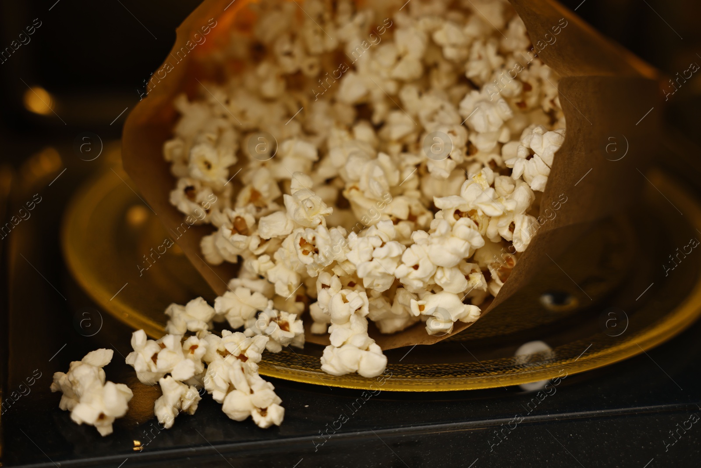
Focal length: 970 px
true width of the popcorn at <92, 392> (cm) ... 2.9
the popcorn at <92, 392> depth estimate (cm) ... 34.5
